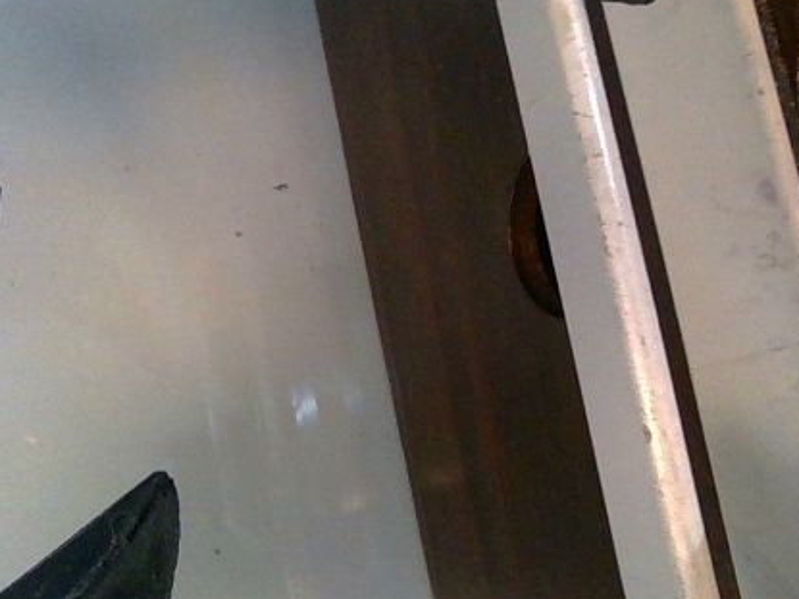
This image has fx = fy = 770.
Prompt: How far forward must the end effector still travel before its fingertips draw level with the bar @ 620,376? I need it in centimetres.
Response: 1.7 centimetres.

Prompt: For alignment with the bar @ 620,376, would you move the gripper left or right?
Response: Right.

